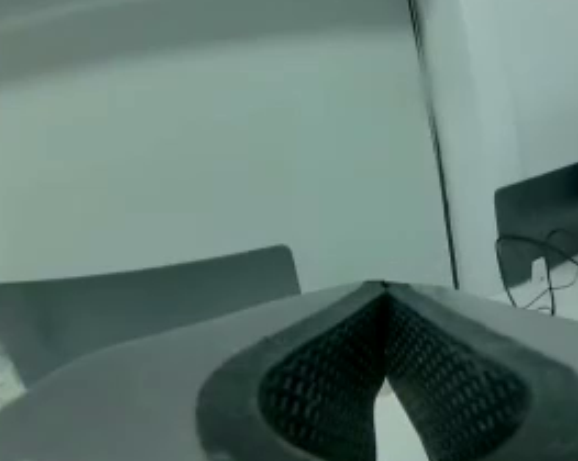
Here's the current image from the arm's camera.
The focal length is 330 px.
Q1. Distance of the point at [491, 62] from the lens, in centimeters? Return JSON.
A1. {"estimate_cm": 57.4}

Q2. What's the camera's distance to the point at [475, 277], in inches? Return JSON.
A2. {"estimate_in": 32.8}

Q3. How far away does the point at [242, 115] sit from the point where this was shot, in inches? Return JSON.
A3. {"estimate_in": 31.1}

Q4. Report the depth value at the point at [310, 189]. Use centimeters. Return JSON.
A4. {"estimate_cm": 84.5}

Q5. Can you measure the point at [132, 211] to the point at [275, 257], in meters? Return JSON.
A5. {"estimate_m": 0.448}

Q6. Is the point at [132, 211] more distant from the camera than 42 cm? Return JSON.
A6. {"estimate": true}

